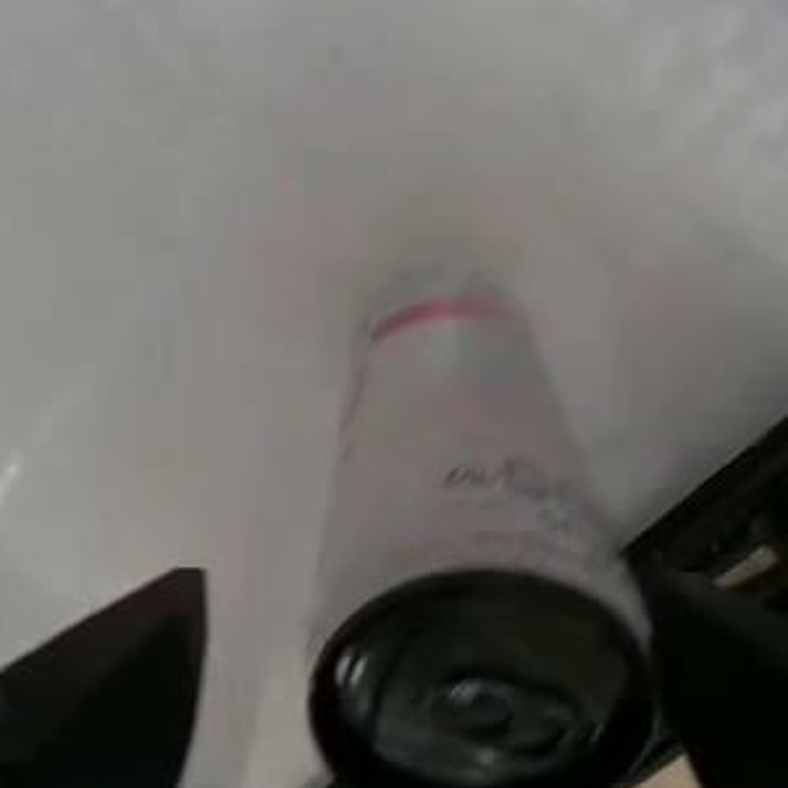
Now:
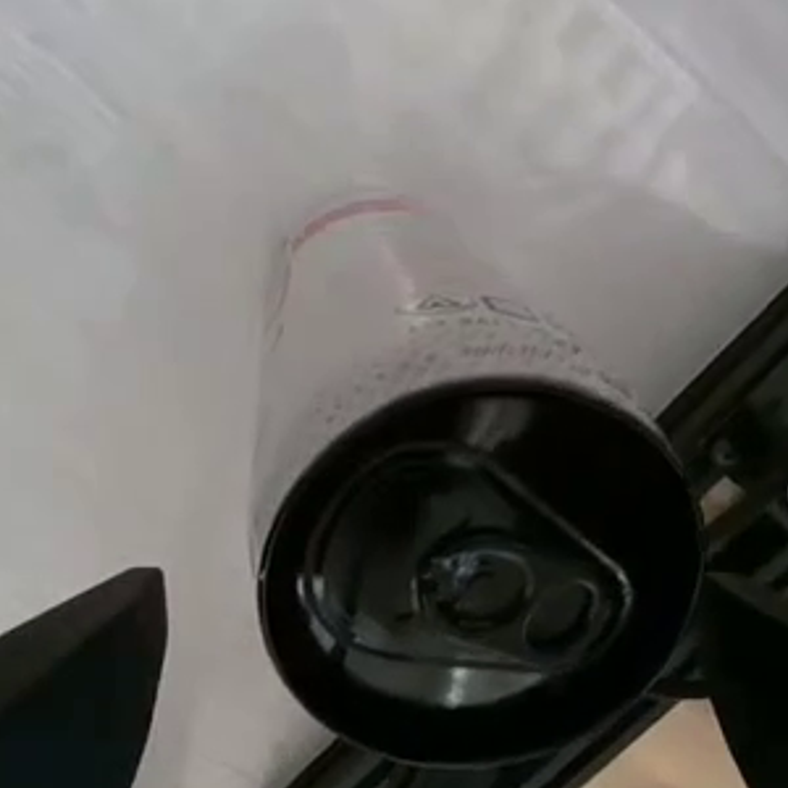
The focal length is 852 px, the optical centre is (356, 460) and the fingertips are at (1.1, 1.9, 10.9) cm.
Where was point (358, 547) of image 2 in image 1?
[388, 667]
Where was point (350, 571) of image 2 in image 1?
[380, 683]
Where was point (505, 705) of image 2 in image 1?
out of view
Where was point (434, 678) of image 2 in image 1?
[440, 763]
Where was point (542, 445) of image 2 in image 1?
[533, 617]
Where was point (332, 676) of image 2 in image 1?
[360, 750]
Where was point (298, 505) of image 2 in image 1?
[342, 633]
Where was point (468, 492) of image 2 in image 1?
[476, 642]
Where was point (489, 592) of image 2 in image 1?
[486, 713]
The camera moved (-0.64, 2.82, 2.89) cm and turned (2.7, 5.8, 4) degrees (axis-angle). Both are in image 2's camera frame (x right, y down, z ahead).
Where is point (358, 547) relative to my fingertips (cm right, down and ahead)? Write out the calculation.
In image 1: (388, 667)
Lens distortion: small
Without the rotation = (388, 667) rotated by (-2.7, -5.8, -4) degrees = (318, 710)
Disparity in y = 710 - 547 = 163 px
Pixels from centre = 710 - 460 = 250 px
Depth = (focal length × move down - pixels from centre × move ahead) / disparity = (852 × 2.82 - 250 × 2.89) / 163 = (2402.64 - 722.5) / 163 = 1680.14 / 163 = 10.3 cm
Right of the camera = (x - centre x) × depth / focal length = (358 - 356) × 10.3 / 852 = 0.0 cm
Down from the camera = (y - centre y) × depth / focal length = (547 - 460) × 10.3 / 852 = 1.1 cm
From the fingertips = (right, down, depth) - fingertips = (0.0, 1.1, 10.3) - (1.1, 1.9, 10.9) = (-1.1, -0.8, -0.6) cm
Would closing now pinch that exact spot? yes
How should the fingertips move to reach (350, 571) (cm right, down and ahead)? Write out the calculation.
In image 1: (380, 683)
Lens distortion: small
Without the rotation = (380, 683) rotated by (-2.7, -5.8, -4) degrees = (311, 728)
Disparity in y = 728 - 571 = 157 px
Pixels from centre = 728 - 460 = 268 px
Depth = (focal length × move down - pixels from centre × move ahead) / disparity = (852 × 2.82 - 268 × 2.89) / 157 = (2402.64 - 774.52) / 157 = 1628.12 / 157 = 10.4 cm
Right of the camera = (x - centre x) × depth / focal length = (350 - 356) × 10.4 / 852 = -0.1 cm
Down from the camera = (y - centre y) × depth / focal length = (571 - 460) × 10.4 / 852 = 1.4 cm
From the fingertips = (right, down, depth) - fingertips = (-0.1, 1.4, 10.4) - (1.1, 1.9, 10.9) = (-1.2, -0.5, -0.5) cm
Would closing now pinch that exact spot? yes
